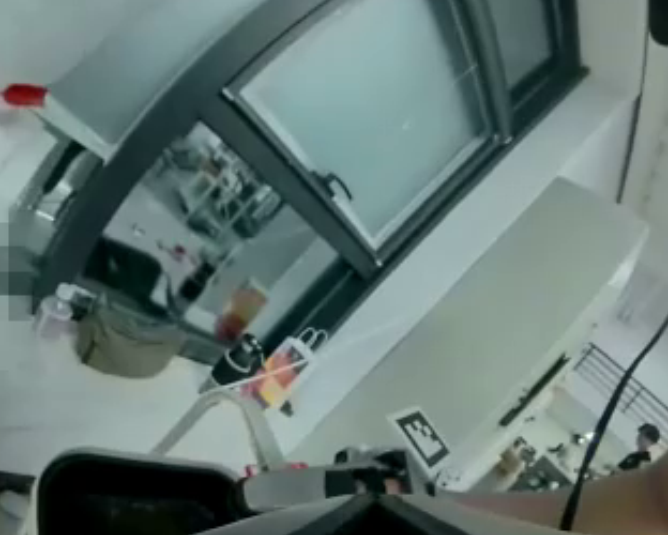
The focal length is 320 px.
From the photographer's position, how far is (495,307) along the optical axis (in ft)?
3.35

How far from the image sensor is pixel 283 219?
4.426ft

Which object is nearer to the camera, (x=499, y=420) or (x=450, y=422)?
(x=450, y=422)

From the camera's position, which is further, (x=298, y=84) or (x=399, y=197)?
(x=399, y=197)

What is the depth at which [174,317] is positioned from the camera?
119.7 cm

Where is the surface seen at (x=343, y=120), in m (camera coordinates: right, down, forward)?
(0.025, -0.459, 1.004)

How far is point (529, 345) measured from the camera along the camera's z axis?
35.24 inches

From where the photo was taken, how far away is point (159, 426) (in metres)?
0.72

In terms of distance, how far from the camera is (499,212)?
1205 mm

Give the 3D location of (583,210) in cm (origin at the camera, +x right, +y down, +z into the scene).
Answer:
(91.3, -25.3, 102.5)

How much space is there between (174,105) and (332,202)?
1.746 ft

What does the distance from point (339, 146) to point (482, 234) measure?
0.63m

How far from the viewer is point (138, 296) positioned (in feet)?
3.42

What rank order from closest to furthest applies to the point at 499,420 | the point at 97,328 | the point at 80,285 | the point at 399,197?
the point at 97,328 < the point at 80,285 < the point at 499,420 < the point at 399,197

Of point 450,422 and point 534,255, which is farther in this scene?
point 534,255

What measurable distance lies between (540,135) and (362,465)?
63.27 inches

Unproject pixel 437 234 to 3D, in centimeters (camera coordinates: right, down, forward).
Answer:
(42.1, -14.5, 129.9)

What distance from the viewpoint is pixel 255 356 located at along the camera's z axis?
2.988ft

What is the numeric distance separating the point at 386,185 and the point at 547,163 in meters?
0.70

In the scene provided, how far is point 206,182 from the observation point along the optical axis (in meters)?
1.08

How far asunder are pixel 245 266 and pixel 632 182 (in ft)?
7.99

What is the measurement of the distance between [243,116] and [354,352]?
878 mm

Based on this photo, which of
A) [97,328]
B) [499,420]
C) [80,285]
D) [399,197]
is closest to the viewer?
[97,328]
